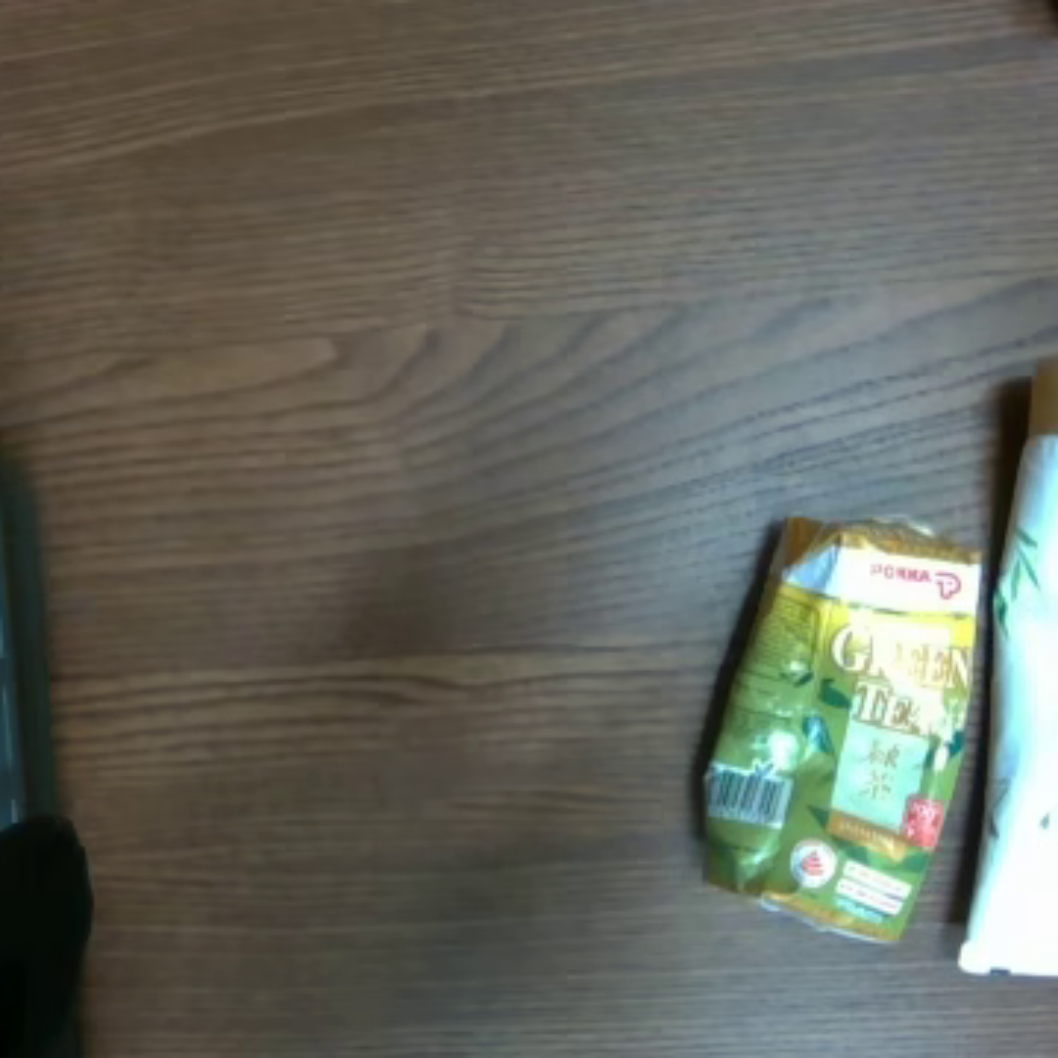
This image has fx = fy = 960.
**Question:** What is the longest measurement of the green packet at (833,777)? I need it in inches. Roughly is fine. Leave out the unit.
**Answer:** 5

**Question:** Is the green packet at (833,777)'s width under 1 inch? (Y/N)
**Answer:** N

